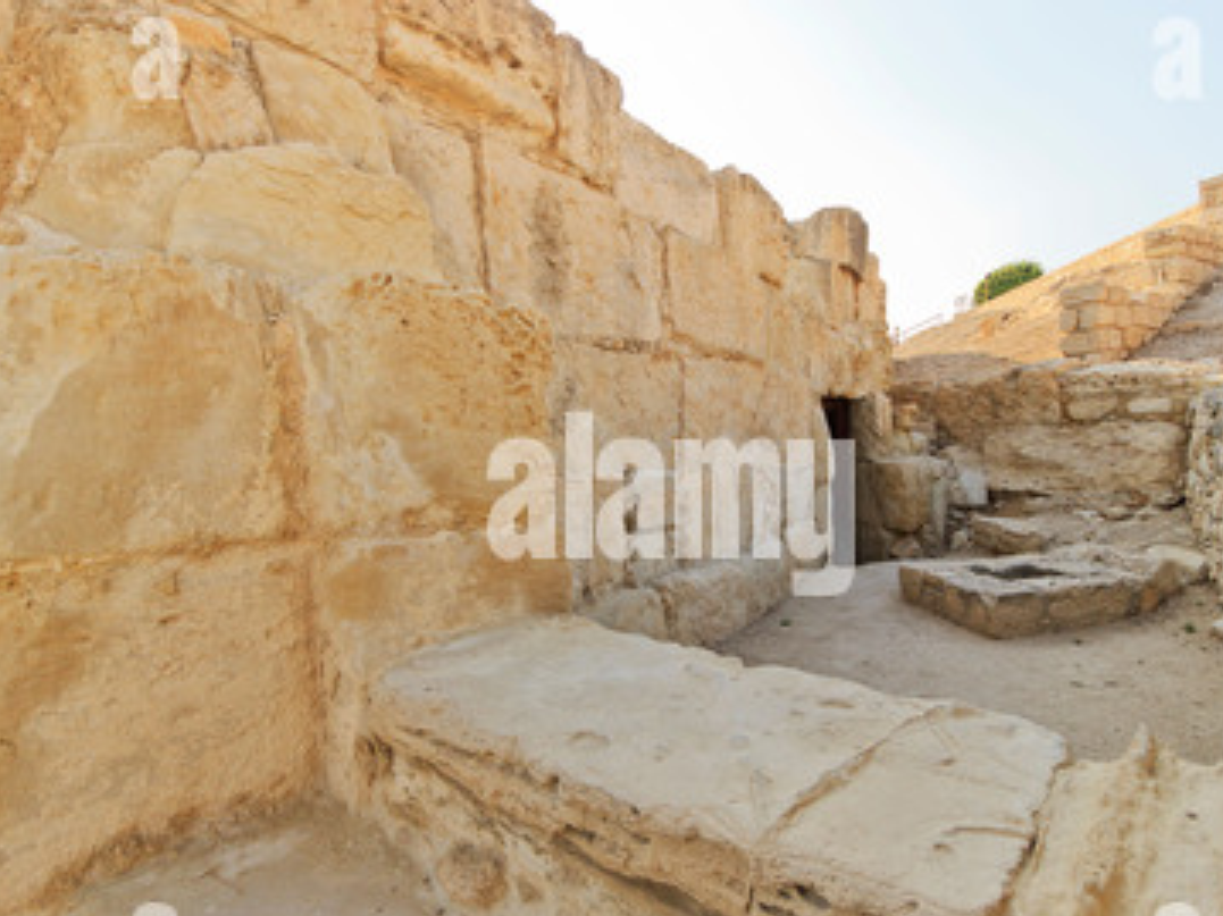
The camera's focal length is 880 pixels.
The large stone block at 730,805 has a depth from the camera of 1.74 m.
